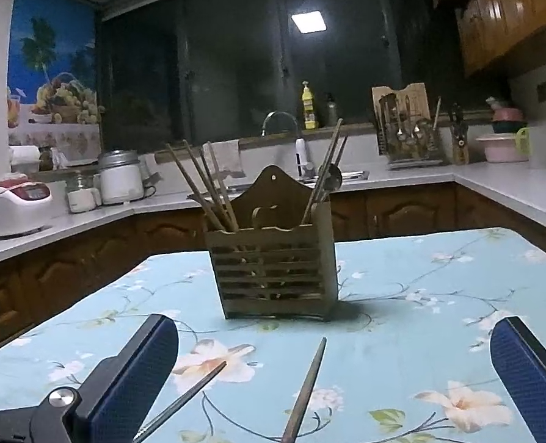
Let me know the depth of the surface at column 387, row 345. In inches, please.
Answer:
It's 13.7 in away.
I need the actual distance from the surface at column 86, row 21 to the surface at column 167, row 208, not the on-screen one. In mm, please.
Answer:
approx 1730 mm
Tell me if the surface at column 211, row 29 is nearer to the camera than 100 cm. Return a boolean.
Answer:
False
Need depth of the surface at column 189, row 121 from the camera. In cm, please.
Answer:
It's 233.7 cm away.
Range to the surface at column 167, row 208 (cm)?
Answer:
It's roughly 166.5 cm from the lens.
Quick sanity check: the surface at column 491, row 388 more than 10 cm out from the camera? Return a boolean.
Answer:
True
